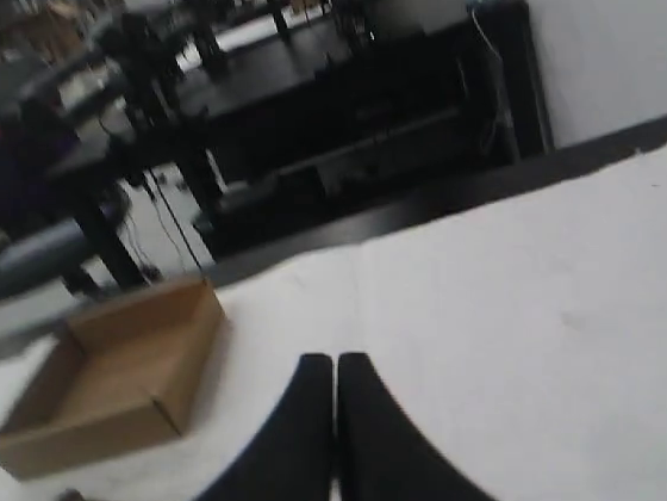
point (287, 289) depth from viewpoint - 54.0 cm.
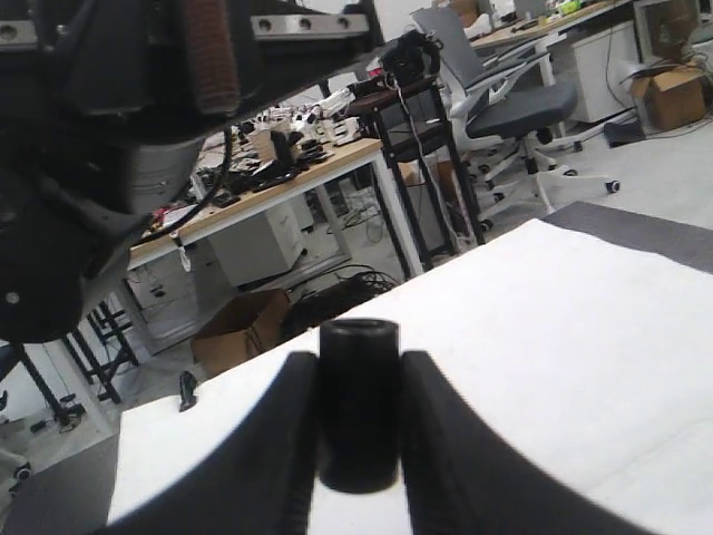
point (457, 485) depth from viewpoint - 7.0 cm.
